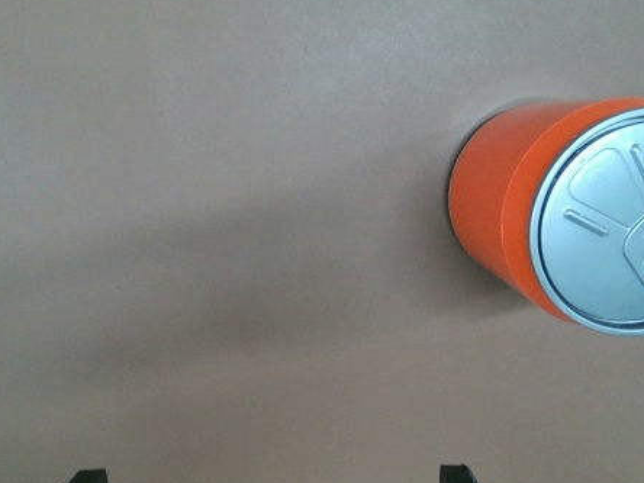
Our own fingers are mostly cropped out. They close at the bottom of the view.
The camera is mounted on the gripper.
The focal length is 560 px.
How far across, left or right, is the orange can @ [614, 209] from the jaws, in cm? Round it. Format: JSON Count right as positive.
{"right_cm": 23}

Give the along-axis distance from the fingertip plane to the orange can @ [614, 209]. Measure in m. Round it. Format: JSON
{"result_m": 0.24}

